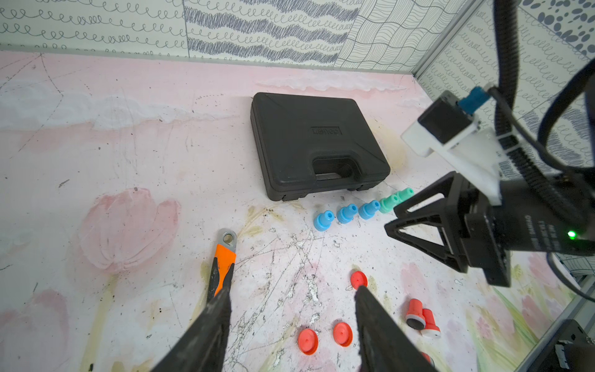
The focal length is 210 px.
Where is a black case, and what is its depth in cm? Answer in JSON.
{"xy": [317, 145], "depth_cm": 35.7}
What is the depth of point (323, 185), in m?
0.35
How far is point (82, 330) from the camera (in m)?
0.22
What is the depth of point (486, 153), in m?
0.17
